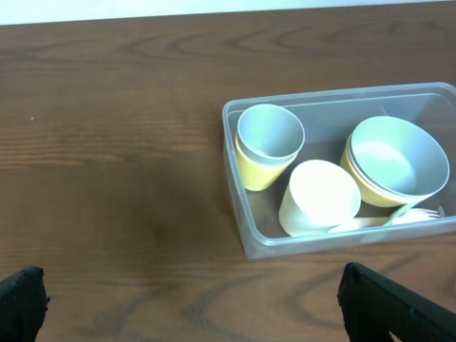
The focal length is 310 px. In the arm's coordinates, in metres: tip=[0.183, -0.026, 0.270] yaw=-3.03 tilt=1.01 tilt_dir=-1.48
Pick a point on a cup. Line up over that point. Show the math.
Cup: pixel (270, 137)
Going straight down, the gripper lands at: (177, 338)
Error right in the picture ≈ 0.110 m
Error up in the picture ≈ 0.215 m
Picture right, in the arm's axes = (cos(yaw), sin(yaw)) = (cos(-3.03), sin(-3.03)) = (-0.994, -0.111)
Picture up, in the arm's axes = (-sin(yaw), cos(yaw)) = (0.111, -0.994)
Move = error right · picture right + error up · picture up = 0.110 · (-0.994, -0.111) + 0.215 · (0.111, -0.994) = (-0.085, -0.226) m
Goal = tip + move = (0.183, -0.026) + (-0.085, -0.226) = (0.098, -0.252) m
Distance to move = √((-0.085)² + (-0.226)²) = 0.241 m
Lined up to begin with (within 0.02 m)? 0.241 ≥ 0.02, so no
